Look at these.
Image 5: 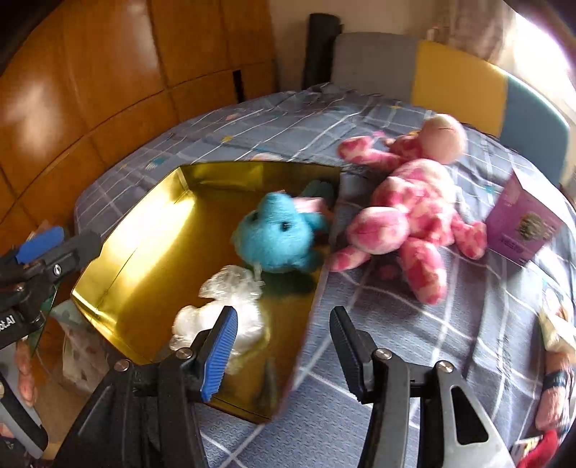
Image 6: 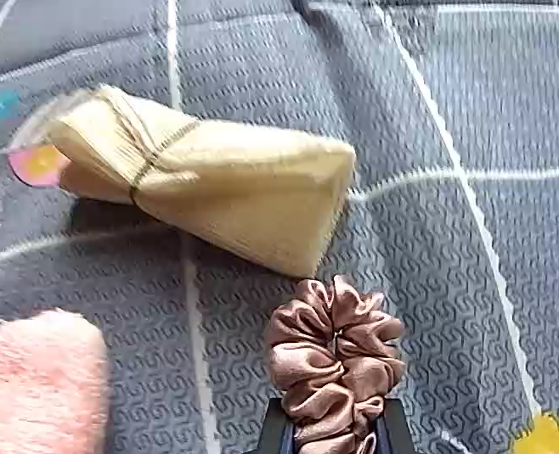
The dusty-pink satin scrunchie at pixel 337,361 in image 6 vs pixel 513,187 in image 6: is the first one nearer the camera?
yes
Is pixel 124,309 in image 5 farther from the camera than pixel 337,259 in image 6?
yes
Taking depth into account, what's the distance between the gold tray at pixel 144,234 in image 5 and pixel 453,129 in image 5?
around 46.4 centimeters
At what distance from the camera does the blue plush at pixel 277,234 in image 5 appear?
around 18.7 centimeters
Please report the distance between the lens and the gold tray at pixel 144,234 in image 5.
around 29.3 centimeters
